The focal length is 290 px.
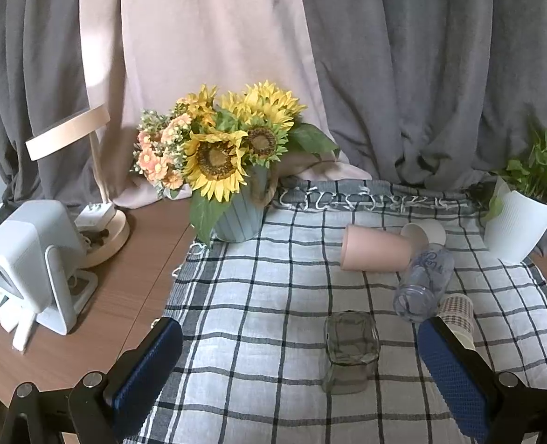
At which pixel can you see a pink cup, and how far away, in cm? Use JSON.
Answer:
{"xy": [375, 248], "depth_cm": 41.4}

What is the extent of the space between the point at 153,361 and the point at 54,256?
38.0 centimetres

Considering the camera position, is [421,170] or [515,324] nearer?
[515,324]

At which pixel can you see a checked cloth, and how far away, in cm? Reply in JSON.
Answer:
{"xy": [266, 415], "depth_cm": 27.2}

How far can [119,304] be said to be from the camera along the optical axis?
42.3cm

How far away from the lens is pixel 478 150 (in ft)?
1.745

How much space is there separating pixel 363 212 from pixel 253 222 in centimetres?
23.0

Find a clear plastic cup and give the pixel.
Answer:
(426,283)

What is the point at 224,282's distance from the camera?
44.9 cm

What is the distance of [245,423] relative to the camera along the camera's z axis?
264mm

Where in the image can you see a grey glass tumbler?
[349, 351]

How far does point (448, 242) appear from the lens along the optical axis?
486mm

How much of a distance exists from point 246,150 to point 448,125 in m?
0.384

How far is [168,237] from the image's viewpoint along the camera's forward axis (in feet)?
1.847

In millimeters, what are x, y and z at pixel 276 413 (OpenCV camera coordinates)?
(-1, 216, 273)

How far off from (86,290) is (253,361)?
0.336 m

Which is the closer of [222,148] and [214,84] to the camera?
[222,148]

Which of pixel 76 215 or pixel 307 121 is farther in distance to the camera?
pixel 76 215

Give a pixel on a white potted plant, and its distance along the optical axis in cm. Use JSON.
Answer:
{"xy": [522, 210], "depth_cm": 35.2}

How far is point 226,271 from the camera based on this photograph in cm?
46.8

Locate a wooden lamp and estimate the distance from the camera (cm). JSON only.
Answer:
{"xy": [71, 133], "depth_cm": 37.3}

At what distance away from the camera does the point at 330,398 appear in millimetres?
282

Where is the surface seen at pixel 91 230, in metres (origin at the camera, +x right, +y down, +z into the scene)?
(-0.392, 0.013, 0.524)
